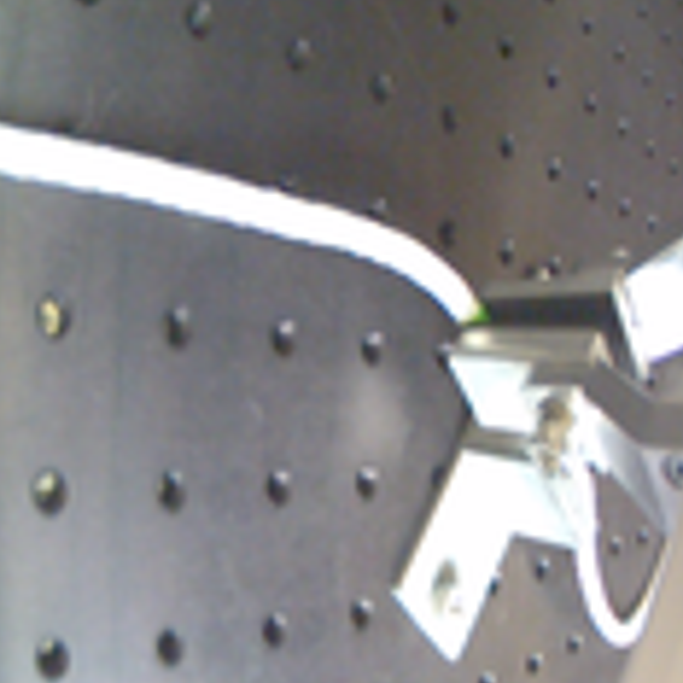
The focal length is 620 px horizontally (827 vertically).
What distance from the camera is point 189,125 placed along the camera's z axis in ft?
0.400

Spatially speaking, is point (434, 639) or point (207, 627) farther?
point (434, 639)

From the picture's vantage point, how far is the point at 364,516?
0.484 ft

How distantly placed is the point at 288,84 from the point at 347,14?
0.024m

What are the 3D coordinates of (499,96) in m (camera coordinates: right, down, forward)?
(0.048, -0.056, 0.179)

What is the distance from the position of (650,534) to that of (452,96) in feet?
0.549

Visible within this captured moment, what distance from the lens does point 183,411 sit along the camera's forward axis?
121mm

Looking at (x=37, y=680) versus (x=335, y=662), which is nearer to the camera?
(x=37, y=680)

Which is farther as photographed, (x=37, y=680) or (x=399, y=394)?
(x=399, y=394)

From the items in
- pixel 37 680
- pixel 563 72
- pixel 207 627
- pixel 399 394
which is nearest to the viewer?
pixel 37 680

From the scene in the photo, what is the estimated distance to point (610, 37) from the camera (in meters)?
0.222

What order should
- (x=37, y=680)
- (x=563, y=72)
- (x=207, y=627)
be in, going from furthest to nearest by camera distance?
(x=563, y=72)
(x=207, y=627)
(x=37, y=680)

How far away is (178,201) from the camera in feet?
0.388

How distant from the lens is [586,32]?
21.3 cm

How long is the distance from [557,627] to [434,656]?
0.060 metres

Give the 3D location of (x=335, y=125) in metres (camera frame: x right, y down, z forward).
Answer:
(-0.001, -0.038, 0.143)

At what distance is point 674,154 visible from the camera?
25.5 cm

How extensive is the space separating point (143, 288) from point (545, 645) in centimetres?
15.6

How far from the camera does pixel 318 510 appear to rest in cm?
13.9

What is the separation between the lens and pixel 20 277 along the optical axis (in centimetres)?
10.2

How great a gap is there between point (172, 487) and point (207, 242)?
0.038 meters

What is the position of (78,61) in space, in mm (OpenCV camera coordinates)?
(-50, -40, 108)

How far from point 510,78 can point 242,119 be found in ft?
0.310
